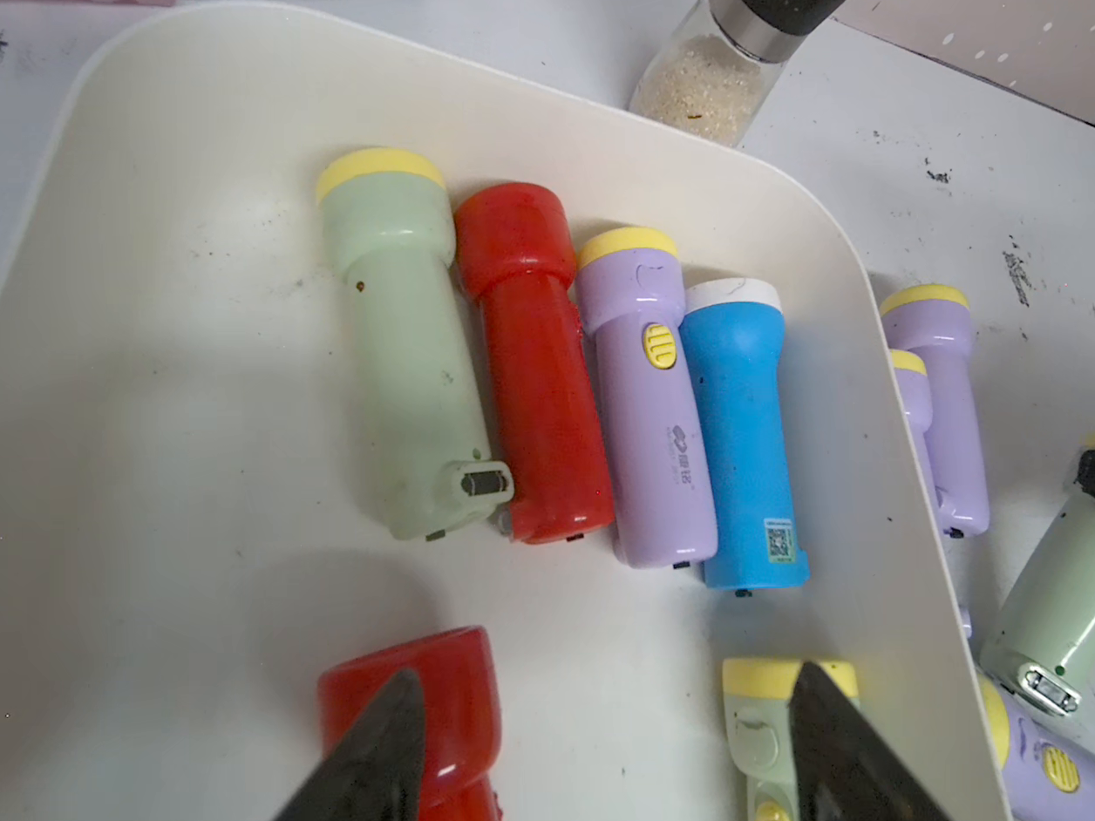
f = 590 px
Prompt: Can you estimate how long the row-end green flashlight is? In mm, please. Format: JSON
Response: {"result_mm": 124}

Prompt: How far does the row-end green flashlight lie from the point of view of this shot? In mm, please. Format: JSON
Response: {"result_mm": 187}

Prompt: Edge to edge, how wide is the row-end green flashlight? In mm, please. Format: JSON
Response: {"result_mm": 36}

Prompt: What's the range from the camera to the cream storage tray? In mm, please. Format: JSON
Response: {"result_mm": 187}

